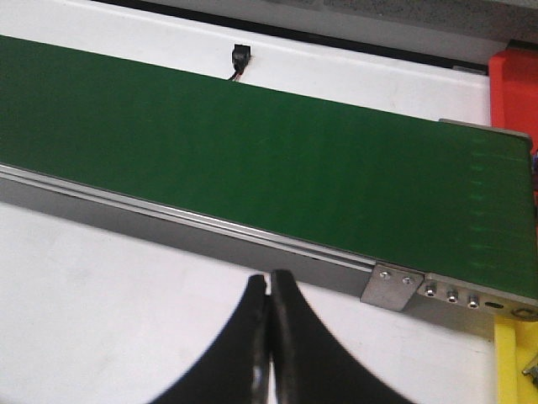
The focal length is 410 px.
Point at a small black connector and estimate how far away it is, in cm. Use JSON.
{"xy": [241, 50], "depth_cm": 49.7}
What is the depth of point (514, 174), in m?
0.323
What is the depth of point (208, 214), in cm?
30.5
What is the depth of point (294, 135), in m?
0.347
